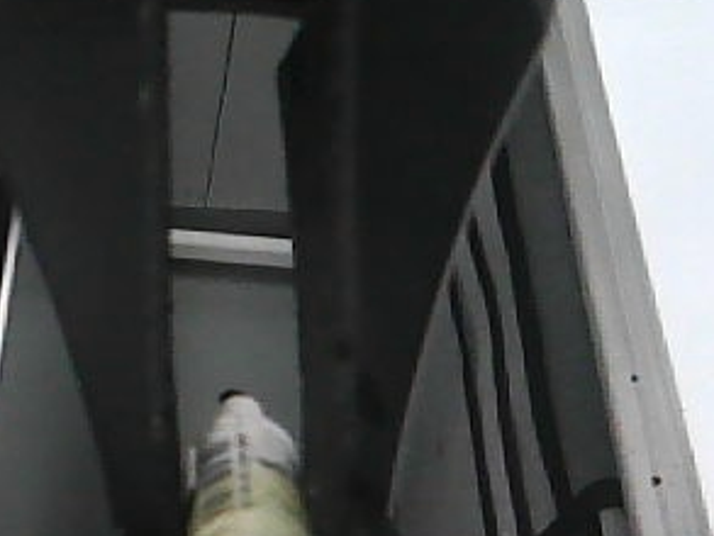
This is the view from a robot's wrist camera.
**Question:** Distance of pixel 266,534 from the lens (millimetres)? Roughly is fine. Don't use digits.
**Answer:** one hundred two millimetres

**Question:** Distance of pixel 249,417 from the lens (millimetres)? Roughly is fine. Don't use digits.
**Answer:** one hundred twenty-four millimetres

**Question:** Distance of pixel 564,130 from the lens (millimetres)? Roughly is fine. Don't use digits.
**Answer:** four hundred eighteen millimetres

**Question:** Distance of pixel 488,18 from the lens (millimetres)? Roughly is fine. Don't use digits.
**Answer:** one hundred eighteen millimetres

**Question:** Distance of pixel 164,40 from the lens (millimetres)? Roughly is fine. Don't use digits.
**Answer:** one hundred twelve millimetres

